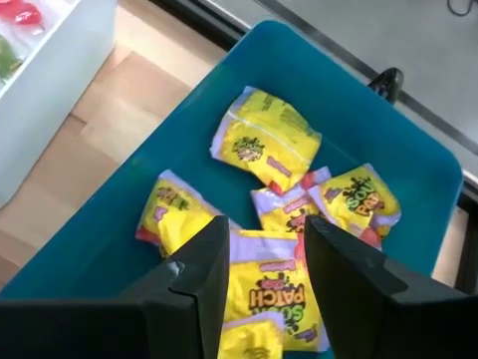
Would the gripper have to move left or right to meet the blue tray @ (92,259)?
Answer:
left
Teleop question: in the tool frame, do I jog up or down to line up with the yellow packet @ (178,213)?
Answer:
down
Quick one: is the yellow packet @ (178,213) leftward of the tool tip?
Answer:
yes
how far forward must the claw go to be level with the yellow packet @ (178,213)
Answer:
8.3 centimetres
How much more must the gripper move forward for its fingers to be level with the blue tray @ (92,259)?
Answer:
7.9 centimetres
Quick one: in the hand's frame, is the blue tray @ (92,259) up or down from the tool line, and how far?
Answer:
down by 6.6 centimetres
